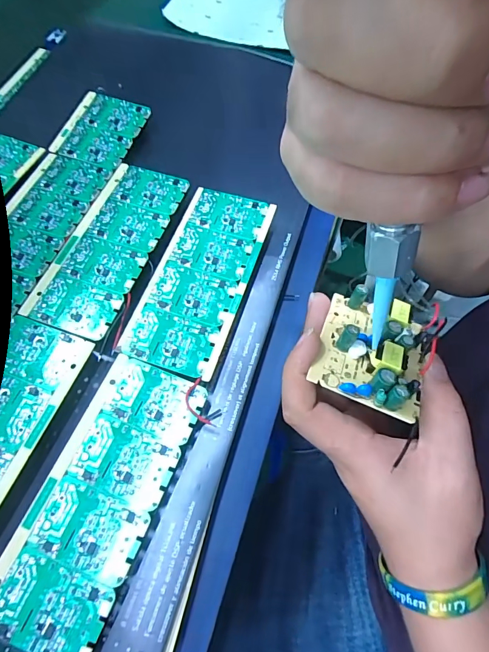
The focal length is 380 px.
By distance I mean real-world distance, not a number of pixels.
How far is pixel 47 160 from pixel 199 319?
0.19 metres

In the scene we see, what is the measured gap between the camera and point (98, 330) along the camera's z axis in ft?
0.75

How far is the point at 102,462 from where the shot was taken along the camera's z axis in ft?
0.65

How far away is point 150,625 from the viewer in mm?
180

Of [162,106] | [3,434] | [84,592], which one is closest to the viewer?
[84,592]

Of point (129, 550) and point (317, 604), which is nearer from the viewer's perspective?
point (129, 550)

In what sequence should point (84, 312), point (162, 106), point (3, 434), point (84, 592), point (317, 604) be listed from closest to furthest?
point (84, 592) → point (3, 434) → point (84, 312) → point (317, 604) → point (162, 106)

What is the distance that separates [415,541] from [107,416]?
0.17 metres

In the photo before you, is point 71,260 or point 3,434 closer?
point 3,434

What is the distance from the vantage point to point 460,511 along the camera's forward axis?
0.18 m

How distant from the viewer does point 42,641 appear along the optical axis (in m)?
0.17

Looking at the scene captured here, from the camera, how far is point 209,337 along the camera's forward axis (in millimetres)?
229

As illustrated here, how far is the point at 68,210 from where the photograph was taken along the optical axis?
0.27 metres

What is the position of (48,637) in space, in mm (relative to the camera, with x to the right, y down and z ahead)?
(-86, 138, 167)

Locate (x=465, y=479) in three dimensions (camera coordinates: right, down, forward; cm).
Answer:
(10.6, 7.4, 18.1)

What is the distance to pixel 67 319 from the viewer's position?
0.23 m

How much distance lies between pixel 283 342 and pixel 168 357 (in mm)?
85

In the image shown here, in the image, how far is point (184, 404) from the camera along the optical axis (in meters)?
0.21

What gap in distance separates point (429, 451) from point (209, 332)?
0.14 m

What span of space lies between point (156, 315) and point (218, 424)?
0.08 m

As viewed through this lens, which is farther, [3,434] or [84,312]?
[84,312]

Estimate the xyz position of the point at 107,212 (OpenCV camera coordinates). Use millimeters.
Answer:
(-98, -81, 269)

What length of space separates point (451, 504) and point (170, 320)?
17.7cm
